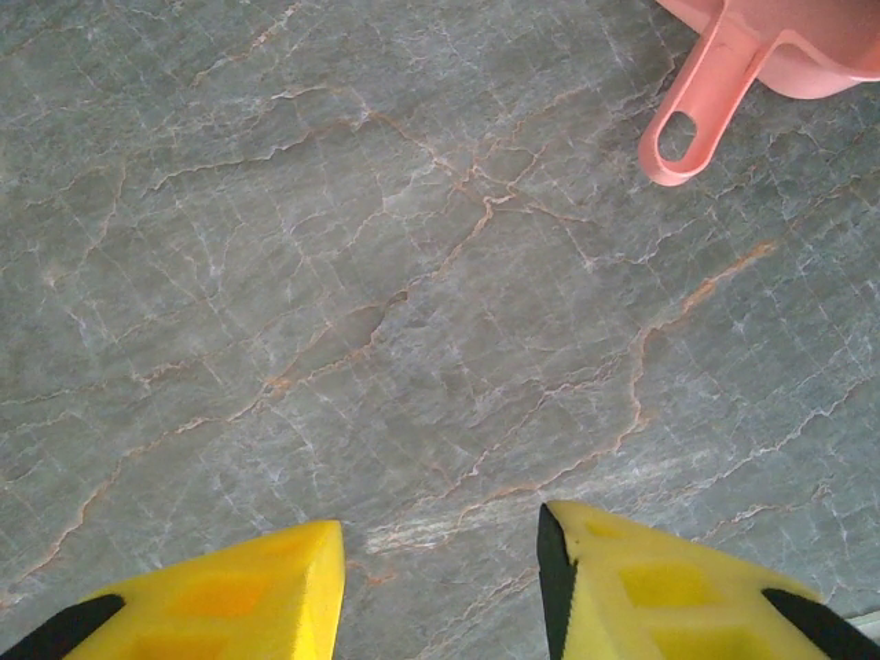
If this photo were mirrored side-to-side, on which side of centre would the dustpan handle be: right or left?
left
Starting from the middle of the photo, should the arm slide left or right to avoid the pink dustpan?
left
